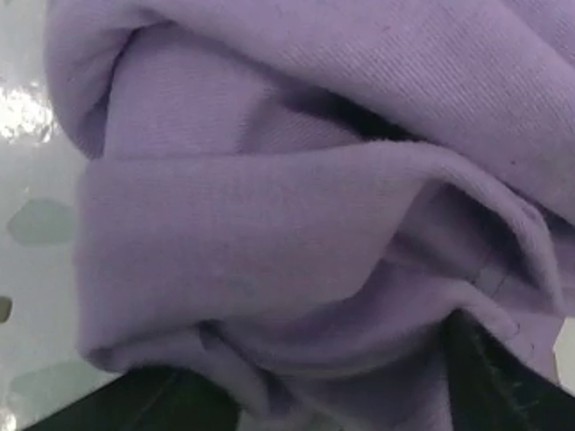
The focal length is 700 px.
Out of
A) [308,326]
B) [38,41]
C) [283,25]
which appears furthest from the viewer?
[38,41]

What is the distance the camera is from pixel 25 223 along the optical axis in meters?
0.154

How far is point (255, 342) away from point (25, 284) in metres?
0.056

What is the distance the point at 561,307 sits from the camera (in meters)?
0.157

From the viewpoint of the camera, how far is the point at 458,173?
0.120 meters

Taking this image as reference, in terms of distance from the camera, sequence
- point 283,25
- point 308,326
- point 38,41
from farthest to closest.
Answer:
point 38,41, point 308,326, point 283,25

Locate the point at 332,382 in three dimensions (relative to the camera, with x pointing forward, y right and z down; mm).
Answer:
(143, 9, 34)

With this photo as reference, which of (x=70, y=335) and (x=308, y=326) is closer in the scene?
(x=308, y=326)

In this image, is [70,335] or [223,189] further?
[70,335]

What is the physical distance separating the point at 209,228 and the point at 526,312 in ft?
0.266

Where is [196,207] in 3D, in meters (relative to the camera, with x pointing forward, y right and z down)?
(0.115, -0.014, -0.001)

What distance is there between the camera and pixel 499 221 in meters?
0.138

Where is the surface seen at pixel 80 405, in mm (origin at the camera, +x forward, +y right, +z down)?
(98, -27, 25)

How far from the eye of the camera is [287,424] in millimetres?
162

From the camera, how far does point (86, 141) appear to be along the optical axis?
14.0 cm

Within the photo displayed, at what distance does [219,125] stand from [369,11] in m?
0.031

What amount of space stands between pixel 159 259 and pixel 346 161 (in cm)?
3.4

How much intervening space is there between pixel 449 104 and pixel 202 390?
0.061 meters

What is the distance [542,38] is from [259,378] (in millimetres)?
86

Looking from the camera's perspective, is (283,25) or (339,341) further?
(339,341)

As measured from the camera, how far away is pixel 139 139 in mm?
118

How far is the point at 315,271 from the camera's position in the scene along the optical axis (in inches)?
4.69

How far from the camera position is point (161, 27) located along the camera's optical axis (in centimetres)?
11.8
